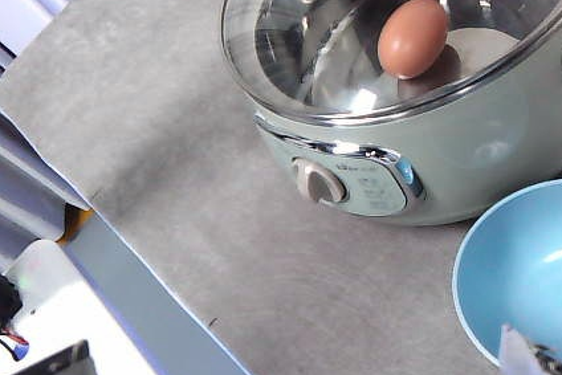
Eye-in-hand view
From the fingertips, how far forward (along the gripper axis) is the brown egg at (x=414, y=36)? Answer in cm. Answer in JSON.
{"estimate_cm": 30}
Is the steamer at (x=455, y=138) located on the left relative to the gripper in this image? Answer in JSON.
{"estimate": false}
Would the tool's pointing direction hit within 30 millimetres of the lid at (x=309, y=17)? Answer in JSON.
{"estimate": false}
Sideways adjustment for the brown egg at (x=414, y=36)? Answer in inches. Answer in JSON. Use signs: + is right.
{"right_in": 3}
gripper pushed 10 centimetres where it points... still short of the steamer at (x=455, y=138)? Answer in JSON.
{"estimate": true}
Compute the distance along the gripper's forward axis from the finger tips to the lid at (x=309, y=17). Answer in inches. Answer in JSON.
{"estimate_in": 14}
